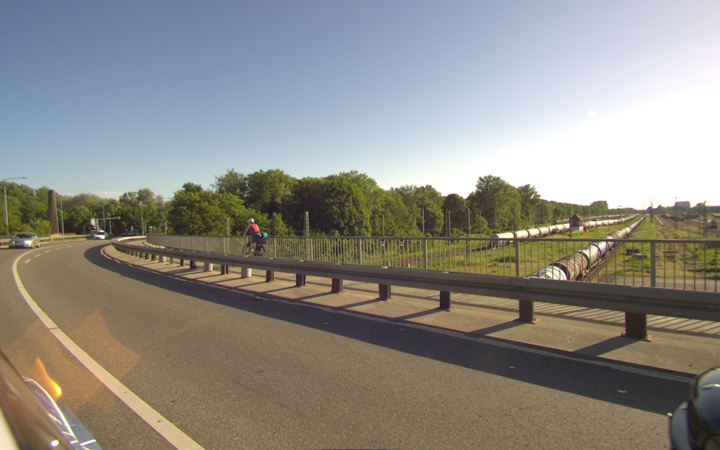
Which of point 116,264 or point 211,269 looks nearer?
point 211,269

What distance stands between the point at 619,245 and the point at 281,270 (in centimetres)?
710

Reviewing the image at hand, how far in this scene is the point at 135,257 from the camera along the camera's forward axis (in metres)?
20.7

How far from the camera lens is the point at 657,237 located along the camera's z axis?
6.64m

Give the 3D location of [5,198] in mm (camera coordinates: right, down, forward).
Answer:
(-46712, -3233, 49997)

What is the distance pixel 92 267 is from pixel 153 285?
8986 mm

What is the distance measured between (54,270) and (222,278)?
9.88 m

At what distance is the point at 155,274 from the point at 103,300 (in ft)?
18.3

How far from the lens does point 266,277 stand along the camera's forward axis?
990 cm

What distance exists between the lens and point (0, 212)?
5213 centimetres

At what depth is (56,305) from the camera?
786 centimetres

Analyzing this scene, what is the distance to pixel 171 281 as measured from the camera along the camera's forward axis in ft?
37.5

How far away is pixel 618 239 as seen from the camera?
6.97m

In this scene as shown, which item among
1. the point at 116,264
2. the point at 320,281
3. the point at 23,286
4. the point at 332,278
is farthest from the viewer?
the point at 116,264

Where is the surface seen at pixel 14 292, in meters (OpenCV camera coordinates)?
(-8.86, 1.73, 9.73)

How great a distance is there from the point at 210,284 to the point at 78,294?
10.1ft

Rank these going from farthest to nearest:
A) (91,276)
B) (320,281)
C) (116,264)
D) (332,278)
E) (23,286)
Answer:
(116,264)
(91,276)
(23,286)
(320,281)
(332,278)

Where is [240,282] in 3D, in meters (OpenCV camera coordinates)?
(-3.13, 1.59, 10.31)

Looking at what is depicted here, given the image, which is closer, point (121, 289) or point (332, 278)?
point (332, 278)

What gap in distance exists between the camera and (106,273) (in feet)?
47.0

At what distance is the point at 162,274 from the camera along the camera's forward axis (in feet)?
44.5

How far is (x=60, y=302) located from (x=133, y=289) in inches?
73.3
